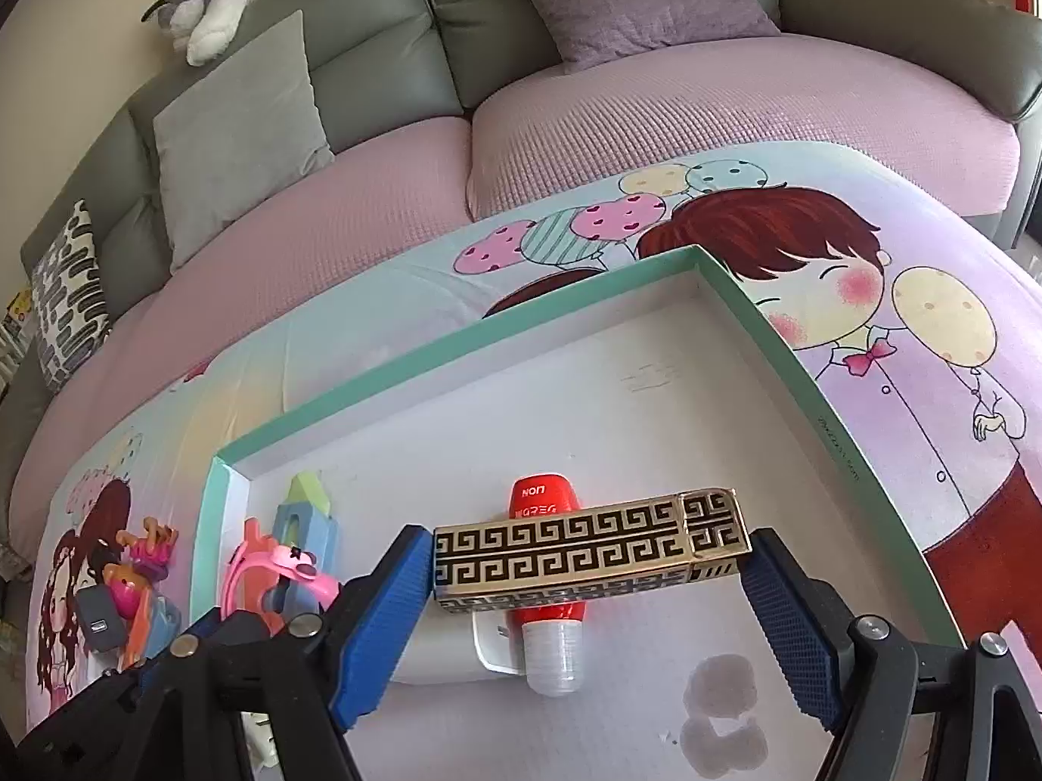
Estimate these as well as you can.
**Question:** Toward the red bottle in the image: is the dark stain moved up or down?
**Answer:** up

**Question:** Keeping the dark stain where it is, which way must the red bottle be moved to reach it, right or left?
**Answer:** right

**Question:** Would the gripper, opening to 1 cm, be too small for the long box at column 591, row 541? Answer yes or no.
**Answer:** yes

